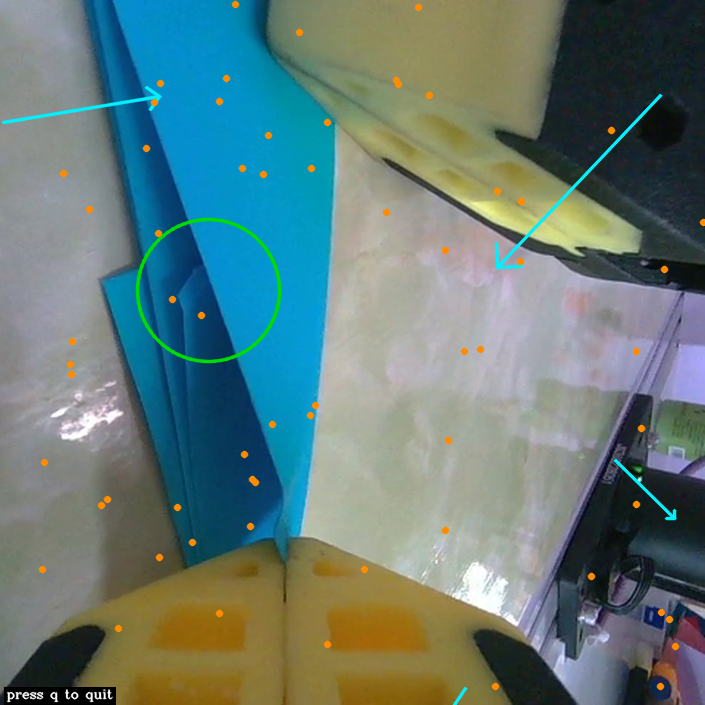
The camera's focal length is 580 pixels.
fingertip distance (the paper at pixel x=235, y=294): 4.1 centimetres
